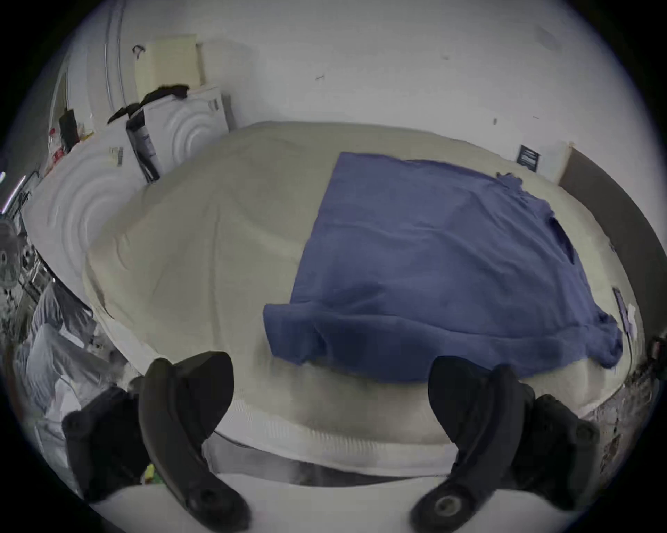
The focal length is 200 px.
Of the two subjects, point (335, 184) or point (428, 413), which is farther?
point (335, 184)

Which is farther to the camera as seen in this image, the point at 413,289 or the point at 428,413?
the point at 413,289

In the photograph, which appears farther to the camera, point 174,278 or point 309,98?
point 309,98

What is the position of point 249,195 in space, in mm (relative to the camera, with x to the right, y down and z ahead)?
(-155, -131, 324)

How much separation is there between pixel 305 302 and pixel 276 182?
280mm

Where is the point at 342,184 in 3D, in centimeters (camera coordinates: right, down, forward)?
(1.5, -14.9, 33.2)

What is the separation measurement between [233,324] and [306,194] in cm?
23.3

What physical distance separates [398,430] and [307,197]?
32.6cm

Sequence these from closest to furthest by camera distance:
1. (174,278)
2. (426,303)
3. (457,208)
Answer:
1. (426,303)
2. (174,278)
3. (457,208)

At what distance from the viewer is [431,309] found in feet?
0.561

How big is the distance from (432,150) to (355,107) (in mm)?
601

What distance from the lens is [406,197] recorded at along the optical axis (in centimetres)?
30.1

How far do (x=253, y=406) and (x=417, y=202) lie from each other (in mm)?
341

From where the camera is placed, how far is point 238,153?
1.672 ft

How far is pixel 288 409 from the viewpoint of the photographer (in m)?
0.130

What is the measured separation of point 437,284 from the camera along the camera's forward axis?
18.9 cm

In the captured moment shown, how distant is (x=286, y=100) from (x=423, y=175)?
3.387 feet

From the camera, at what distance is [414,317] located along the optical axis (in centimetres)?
16.8

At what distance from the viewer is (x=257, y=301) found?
7.52 inches

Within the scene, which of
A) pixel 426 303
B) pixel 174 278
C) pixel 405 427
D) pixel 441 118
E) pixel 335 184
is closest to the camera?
pixel 405 427

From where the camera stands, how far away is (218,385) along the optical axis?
6.7 centimetres

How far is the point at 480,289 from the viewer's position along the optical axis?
18.2cm

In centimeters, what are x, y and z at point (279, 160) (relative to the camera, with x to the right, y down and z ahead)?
(-13.5, -26.4, 42.9)
